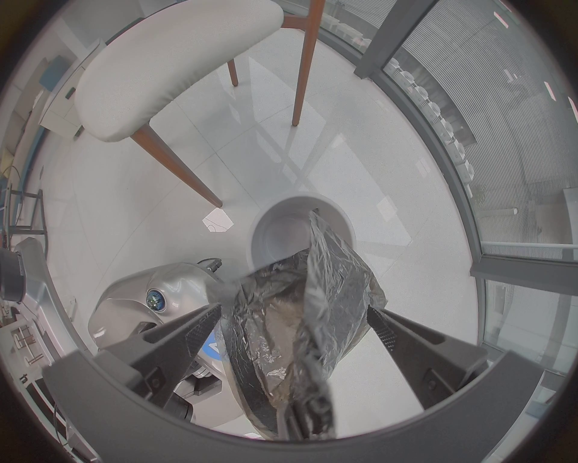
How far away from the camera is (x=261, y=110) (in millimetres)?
533

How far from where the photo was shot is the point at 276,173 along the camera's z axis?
538 millimetres

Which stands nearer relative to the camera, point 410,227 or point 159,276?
point 159,276

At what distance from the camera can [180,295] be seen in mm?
269

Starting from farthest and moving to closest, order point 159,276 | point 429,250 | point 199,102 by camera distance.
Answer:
1. point 429,250
2. point 199,102
3. point 159,276

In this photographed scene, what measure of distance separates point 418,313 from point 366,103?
109.9 cm

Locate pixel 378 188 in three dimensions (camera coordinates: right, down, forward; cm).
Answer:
(36.9, -17.6, 58.0)

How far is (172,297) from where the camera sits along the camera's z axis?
0.258 m

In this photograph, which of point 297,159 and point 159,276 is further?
point 297,159

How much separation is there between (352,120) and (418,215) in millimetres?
537

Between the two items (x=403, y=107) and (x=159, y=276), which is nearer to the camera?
(x=159, y=276)

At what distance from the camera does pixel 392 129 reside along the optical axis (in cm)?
59.8

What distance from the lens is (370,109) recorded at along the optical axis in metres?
0.584

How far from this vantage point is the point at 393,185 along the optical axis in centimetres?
59.0

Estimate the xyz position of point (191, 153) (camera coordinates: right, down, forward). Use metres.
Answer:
(-0.375, -0.299, 0.500)

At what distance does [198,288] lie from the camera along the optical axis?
289 millimetres

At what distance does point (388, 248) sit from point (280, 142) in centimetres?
60.4

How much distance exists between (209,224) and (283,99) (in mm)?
598

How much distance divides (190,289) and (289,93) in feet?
2.615

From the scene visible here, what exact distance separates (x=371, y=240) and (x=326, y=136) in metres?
0.455

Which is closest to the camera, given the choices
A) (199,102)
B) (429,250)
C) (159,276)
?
(159,276)

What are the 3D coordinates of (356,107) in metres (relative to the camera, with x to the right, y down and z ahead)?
(0.317, -0.579, 0.575)

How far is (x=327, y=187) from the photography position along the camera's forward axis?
555 millimetres
